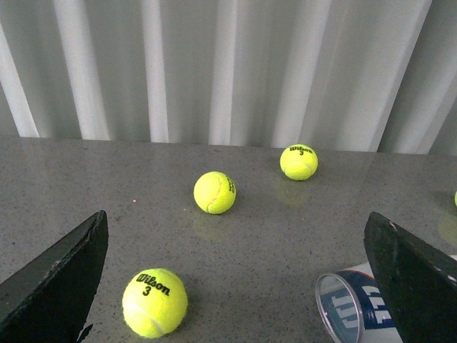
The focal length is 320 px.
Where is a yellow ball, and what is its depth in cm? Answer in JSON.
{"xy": [155, 299], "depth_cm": 31.2}
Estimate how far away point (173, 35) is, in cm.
59.0
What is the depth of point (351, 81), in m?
0.655
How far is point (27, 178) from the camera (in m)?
0.569
